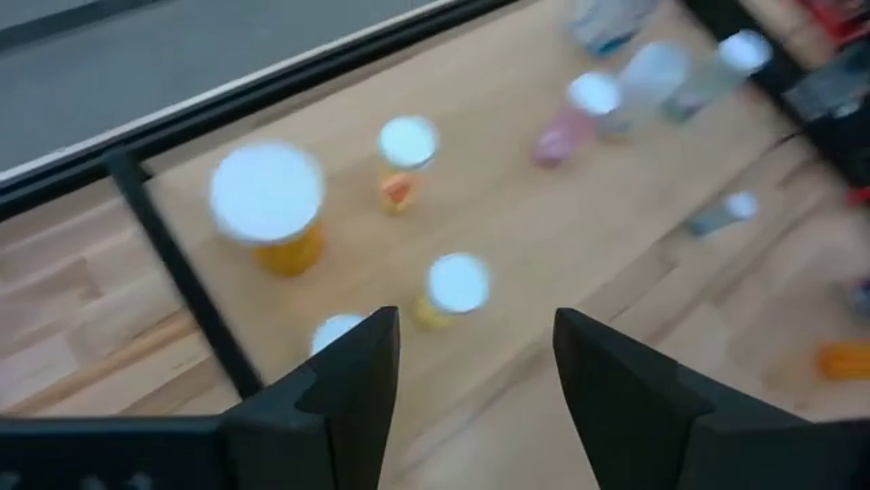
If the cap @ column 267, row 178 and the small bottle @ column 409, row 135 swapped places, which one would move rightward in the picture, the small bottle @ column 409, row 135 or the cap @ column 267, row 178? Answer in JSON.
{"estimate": "the cap"}

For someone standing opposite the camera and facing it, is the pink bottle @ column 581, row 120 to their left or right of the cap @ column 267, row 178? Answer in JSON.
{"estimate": "left"}

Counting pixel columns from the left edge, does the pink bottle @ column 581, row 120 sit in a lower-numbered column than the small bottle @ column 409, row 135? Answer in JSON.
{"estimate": "no"}

